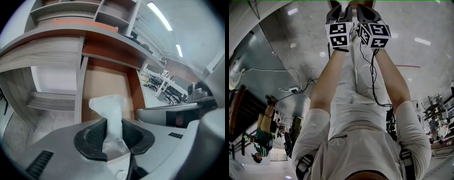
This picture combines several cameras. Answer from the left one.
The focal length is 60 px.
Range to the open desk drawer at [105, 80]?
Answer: 19cm.
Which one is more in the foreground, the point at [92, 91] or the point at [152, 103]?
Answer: The point at [92, 91].
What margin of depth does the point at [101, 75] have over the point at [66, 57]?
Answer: 9cm.
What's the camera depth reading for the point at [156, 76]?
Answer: 229cm.
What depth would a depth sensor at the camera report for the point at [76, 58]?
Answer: 11cm.
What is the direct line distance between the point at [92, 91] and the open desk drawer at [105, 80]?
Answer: 6cm.
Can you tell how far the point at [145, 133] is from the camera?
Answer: 5cm.
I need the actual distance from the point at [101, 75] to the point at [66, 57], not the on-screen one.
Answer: 12cm.
